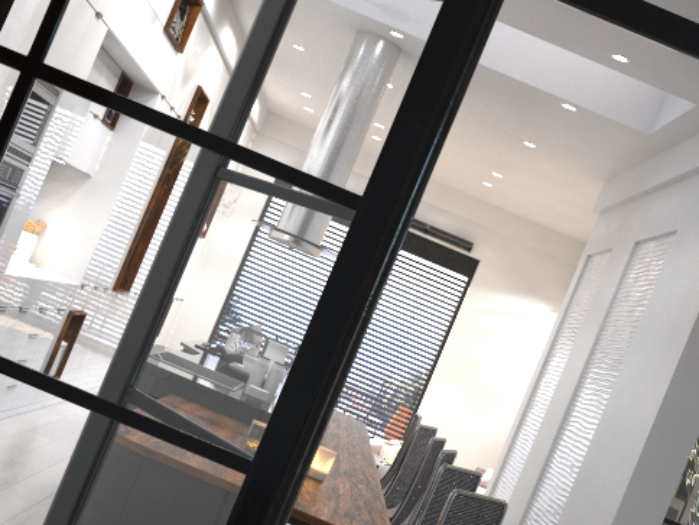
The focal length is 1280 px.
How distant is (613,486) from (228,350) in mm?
4805

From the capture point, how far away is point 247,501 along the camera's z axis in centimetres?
228

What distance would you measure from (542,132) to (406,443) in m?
2.63

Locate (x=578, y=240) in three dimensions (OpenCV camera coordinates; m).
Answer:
(2.66, -0.25, 14.85)

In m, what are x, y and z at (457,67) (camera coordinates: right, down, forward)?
(0.19, -0.35, 2.32)

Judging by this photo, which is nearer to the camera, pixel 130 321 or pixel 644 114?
pixel 130 321

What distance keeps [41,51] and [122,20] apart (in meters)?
0.15

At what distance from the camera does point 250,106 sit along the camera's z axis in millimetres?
2324

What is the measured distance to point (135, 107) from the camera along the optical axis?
91.2 inches

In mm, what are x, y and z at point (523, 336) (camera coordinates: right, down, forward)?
(2025, 858, 14846)

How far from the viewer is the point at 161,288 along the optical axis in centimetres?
231

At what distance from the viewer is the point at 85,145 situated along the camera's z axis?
7.60 feet

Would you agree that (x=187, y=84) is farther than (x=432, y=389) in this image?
No

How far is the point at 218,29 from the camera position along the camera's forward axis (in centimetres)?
233

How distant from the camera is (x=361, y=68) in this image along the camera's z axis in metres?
2.33

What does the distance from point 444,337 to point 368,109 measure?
1275cm

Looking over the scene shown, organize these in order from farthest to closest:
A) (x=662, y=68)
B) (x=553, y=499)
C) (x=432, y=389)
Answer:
1. (x=432, y=389)
2. (x=553, y=499)
3. (x=662, y=68)

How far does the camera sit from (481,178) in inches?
524

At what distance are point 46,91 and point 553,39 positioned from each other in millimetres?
5342

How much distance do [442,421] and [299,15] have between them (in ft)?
41.7

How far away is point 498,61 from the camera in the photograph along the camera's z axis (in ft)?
28.1

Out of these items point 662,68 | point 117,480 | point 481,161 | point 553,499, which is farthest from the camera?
point 481,161

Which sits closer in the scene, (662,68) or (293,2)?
(293,2)
